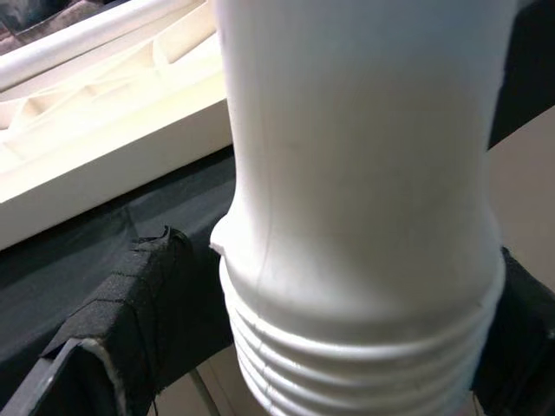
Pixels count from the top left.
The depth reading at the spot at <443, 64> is 44 mm.
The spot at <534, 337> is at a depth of 61 mm.
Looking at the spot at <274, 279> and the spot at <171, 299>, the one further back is the spot at <171, 299>.
